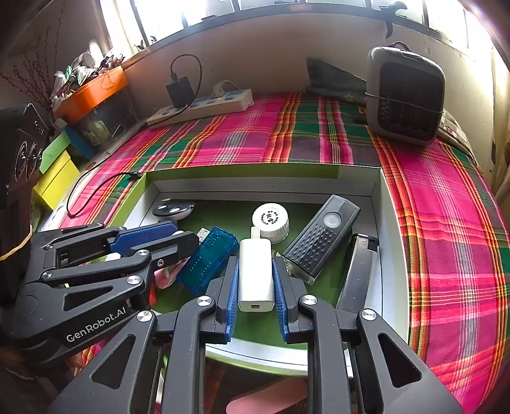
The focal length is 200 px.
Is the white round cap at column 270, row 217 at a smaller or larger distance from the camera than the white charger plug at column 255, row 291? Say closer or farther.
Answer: Farther
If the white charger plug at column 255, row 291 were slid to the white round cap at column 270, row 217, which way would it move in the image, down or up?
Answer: Up
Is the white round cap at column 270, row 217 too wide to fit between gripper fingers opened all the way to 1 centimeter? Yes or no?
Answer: Yes
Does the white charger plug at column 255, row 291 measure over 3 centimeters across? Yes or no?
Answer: No
